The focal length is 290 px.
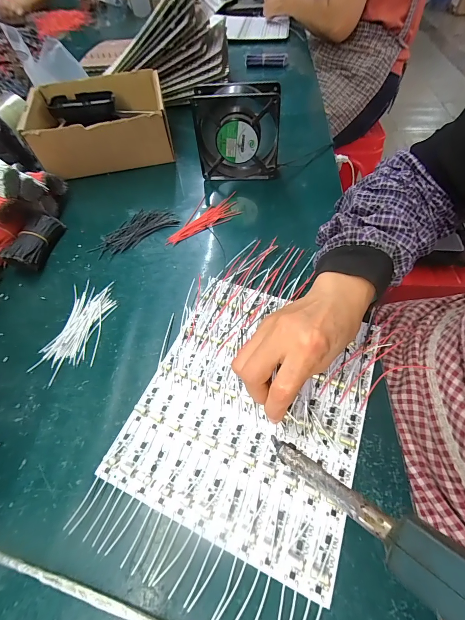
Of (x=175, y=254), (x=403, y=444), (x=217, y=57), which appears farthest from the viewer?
(x=217, y=57)

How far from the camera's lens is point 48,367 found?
30.9 centimetres

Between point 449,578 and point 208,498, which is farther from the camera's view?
point 208,498

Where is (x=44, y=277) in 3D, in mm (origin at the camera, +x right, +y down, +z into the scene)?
(-251, -44, 389)

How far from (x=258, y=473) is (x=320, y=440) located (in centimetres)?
5.9

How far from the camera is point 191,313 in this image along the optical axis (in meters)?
0.331

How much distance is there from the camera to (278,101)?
15.01 inches

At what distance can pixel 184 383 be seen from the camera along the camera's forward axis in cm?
28.7

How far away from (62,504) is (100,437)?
2.09 inches

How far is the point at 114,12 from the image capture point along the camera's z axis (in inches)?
58.47

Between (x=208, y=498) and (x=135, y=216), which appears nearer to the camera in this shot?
(x=208, y=498)

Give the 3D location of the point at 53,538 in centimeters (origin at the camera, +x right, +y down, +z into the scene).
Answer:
(-13.6, 17.3, 22.1)

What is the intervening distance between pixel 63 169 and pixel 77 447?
45.2 centimetres

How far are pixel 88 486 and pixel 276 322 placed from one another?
0.206 meters

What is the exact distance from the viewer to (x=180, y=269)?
0.380m

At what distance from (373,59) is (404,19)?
9.8 centimetres

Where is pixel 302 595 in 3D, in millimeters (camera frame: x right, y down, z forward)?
(47, 192, 196)

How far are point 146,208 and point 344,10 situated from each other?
2.547 ft

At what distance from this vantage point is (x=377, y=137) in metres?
0.993

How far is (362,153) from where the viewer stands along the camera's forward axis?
103.4 cm

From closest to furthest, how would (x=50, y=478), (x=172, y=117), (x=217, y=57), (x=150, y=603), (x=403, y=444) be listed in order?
(x=150, y=603) → (x=50, y=478) → (x=403, y=444) → (x=217, y=57) → (x=172, y=117)

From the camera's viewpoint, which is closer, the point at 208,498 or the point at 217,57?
the point at 208,498

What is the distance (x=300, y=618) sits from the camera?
18.8 centimetres
